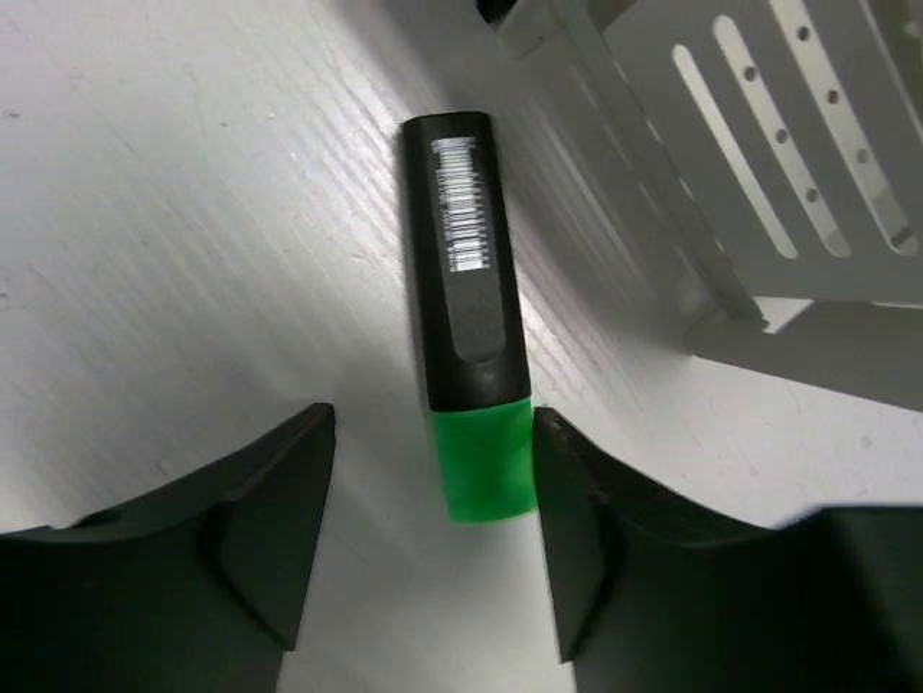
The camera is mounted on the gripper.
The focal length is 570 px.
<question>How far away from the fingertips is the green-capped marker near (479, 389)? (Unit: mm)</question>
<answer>16 mm</answer>
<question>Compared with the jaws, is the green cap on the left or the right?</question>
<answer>Right</answer>
